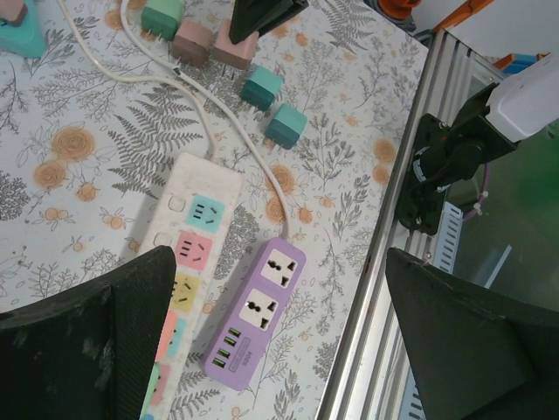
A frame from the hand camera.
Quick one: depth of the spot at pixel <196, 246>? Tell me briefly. Somewhere near 35.4 centimeters.
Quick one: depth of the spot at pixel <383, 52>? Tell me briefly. Somewhere near 57.2 centimeters.
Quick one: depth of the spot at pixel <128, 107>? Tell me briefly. Somewhere near 39.9 centimeters.
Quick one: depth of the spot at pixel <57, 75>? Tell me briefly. Somewhere near 38.1 centimeters.
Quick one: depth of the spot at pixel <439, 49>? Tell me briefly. Somewhere near 62.6 centimeters.
